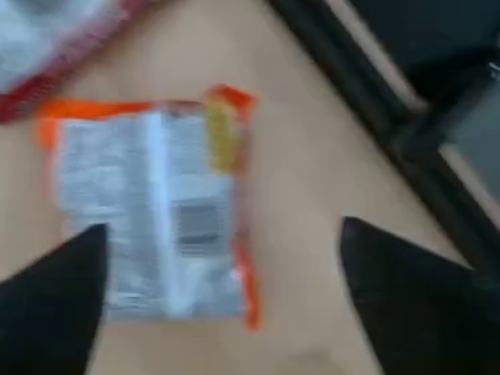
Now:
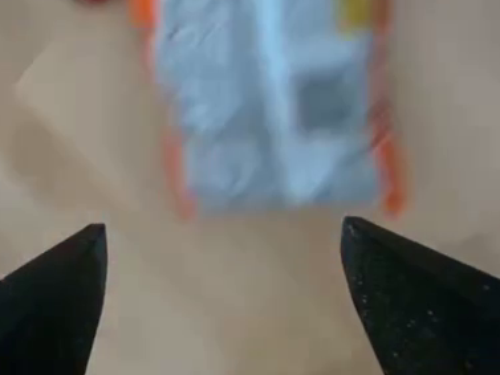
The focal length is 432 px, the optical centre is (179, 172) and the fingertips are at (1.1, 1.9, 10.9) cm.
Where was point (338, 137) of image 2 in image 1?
[211, 257]
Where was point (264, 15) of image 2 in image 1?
[154, 151]
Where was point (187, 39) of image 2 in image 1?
[86, 164]
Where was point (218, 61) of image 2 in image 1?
[112, 185]
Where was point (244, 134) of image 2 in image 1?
[131, 250]
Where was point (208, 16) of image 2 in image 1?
[106, 148]
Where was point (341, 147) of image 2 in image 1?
[213, 266]
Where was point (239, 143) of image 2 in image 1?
[126, 258]
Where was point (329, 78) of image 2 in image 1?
[204, 208]
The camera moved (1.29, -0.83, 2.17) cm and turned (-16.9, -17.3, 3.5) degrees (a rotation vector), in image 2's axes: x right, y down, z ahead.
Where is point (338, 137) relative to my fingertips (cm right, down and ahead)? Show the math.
Match in image 1: (211, 257)
Lens distortion: small, but the point shifts too little to triangulate reliably
Depth by eye ~ 17.9 cm
Right of the camera = (x - centre x) * depth / focal length = (338 - 179) * 17.9 / 432 = 6.6 cm
Down from the camera = (y - centre y) * depth / focal length = (137 - 172) * 17.9 / 432 = -1.5 cm
Offset = (right, down, depth) - fingertips = (6.6, -1.5, 17.9) - (1.1, 1.9, 10.9) = (5.5, -3.4, 7.0) cm
Would closing now pinch that exact spot? no
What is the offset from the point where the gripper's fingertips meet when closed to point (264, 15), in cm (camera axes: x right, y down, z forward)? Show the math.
Match in image 1: (154, 151)
Lens distortion: small, but the point shifts too little to triangulate reliably
Depth by eye ~ 17.0 cm
Right of the camera = (x - centre x) * depth / focal length = (264 - 179) * 17.0 / 432 = 3.3 cm
Down from the camera = (y - centre y) * depth / focal length = (15 - 172) * 17.0 / 432 = -6.2 cm
Offset = (right, down, depth) - fingertips = (3.3, -6.2, 17.0) - (1.1, 1.9, 10.9) = (2.2, -8.1, 6.1) cm
Would closing now pinch that exact spot? no
